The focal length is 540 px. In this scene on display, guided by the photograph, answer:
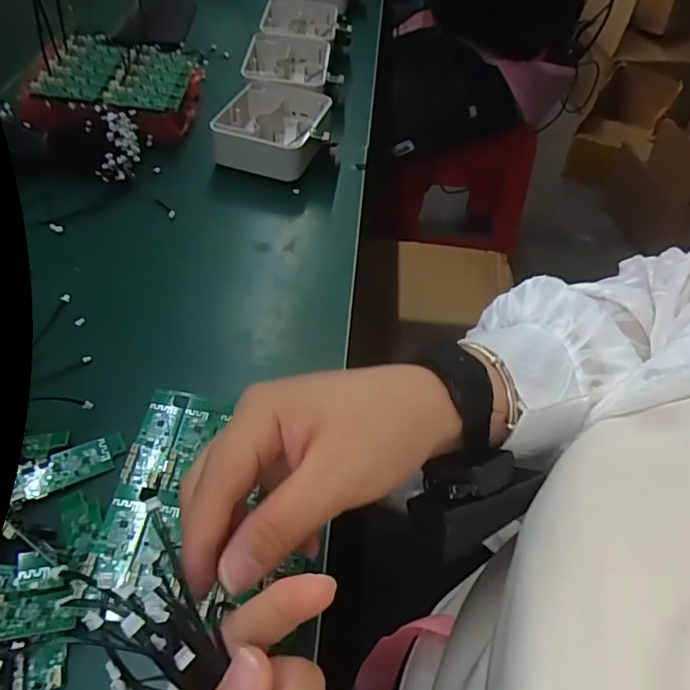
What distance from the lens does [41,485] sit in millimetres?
334

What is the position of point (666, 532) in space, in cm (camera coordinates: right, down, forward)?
(11.3, 6.6, 19.0)

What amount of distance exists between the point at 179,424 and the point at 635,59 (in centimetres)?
216.0

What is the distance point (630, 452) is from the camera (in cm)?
22.4

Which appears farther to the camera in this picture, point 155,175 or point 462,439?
point 155,175

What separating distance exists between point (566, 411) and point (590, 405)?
0.059 feet

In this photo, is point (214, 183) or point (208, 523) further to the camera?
point (214, 183)

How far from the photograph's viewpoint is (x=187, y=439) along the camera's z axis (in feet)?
1.173

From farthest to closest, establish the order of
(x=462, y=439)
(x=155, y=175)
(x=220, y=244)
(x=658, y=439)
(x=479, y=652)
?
(x=155, y=175)
(x=220, y=244)
(x=479, y=652)
(x=462, y=439)
(x=658, y=439)

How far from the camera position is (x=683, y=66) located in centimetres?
189.5

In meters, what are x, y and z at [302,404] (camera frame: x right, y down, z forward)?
(-0.019, 0.026, 0.234)

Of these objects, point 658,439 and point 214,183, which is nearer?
point 658,439

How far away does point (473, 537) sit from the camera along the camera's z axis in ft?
0.836

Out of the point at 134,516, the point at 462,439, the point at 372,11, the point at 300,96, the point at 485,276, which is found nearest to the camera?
the point at 462,439

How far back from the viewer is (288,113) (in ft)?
2.081

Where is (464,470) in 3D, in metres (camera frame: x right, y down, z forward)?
(0.058, 0.060, 0.259)

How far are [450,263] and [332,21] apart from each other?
1.576 feet

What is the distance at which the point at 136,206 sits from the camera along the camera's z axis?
517mm

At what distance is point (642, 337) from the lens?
0.318 metres

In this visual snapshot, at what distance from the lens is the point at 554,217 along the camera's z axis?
63.82 inches

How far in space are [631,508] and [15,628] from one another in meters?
0.296

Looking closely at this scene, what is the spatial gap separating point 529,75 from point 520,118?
0.082 metres

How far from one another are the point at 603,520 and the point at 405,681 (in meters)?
0.236
